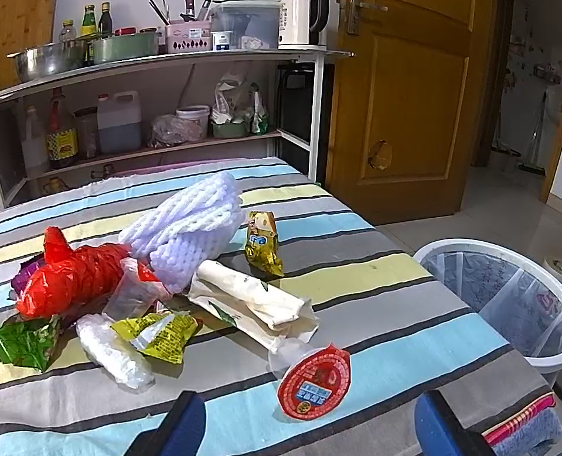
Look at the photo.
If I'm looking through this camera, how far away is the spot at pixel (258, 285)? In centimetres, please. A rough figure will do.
Depth: 23 centimetres.
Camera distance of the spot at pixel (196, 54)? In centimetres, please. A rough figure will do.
Maybe 87 centimetres.
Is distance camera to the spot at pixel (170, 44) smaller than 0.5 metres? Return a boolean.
False
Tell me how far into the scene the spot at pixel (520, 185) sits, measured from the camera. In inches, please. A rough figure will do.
Estimated at 96 inches.
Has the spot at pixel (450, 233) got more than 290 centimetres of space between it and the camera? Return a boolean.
False
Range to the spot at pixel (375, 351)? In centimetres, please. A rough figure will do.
I'd say 23 centimetres.
